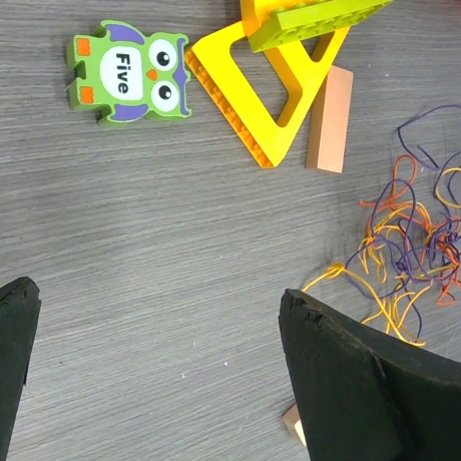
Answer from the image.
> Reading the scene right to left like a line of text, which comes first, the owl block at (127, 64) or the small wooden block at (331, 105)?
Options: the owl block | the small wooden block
the small wooden block
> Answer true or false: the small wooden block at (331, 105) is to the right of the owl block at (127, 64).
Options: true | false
true
